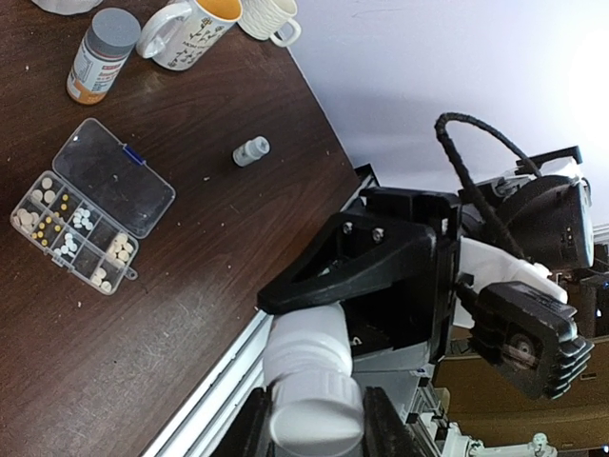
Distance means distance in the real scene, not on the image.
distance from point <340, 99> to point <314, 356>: 69.2 centimetres
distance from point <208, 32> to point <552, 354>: 42.9 centimetres
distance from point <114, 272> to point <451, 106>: 65.9 centimetres
